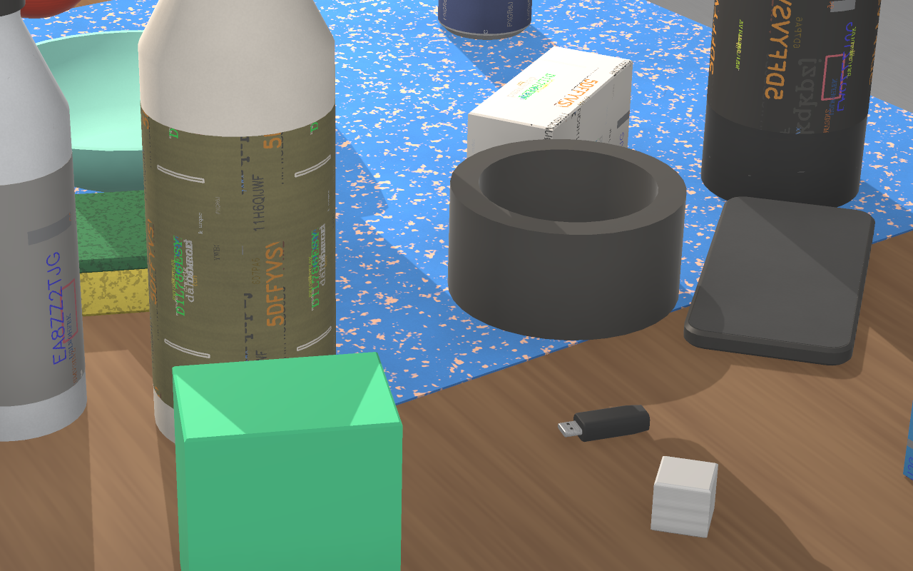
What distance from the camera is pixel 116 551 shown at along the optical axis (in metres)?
0.745

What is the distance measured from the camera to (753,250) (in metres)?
0.952

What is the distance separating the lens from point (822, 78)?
3.215 ft

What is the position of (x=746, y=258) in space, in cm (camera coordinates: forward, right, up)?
(94.5, 12.7, 1.2)

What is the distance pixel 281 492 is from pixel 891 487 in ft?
0.804

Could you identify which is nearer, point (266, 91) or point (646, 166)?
point (266, 91)

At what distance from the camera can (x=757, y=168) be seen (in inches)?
39.48

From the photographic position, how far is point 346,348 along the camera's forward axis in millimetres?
879

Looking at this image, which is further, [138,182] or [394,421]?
[138,182]

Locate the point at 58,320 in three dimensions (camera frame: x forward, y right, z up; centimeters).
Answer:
(79.9, -14.7, -1.3)

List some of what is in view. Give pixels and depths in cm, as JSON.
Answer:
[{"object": "phone", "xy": [782, 281], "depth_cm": 92.5}, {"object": "plug", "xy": [607, 423], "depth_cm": 81.7}]

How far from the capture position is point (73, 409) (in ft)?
2.694

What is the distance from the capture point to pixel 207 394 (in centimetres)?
68.8

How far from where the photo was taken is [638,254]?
0.882 metres

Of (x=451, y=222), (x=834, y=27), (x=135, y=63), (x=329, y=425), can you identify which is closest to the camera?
(x=329, y=425)

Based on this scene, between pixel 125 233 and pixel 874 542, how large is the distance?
0.342m

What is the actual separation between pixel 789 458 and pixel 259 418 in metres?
0.232

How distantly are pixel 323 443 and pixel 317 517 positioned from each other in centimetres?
2.7
